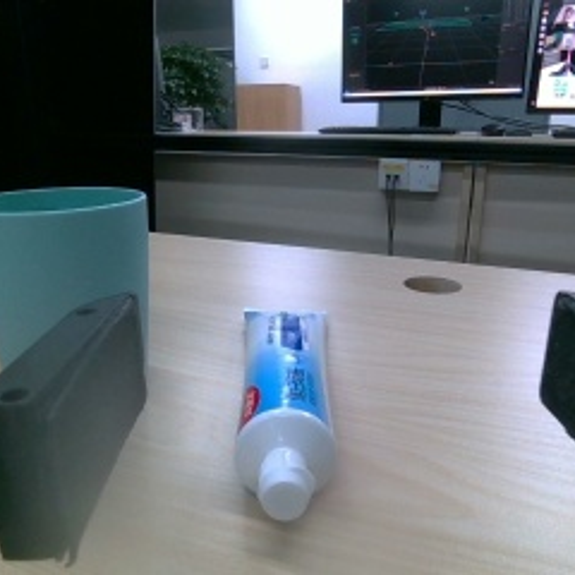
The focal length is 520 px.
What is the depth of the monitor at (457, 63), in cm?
165.1
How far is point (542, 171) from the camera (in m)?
1.338
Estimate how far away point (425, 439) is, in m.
0.232
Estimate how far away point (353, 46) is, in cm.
174.8
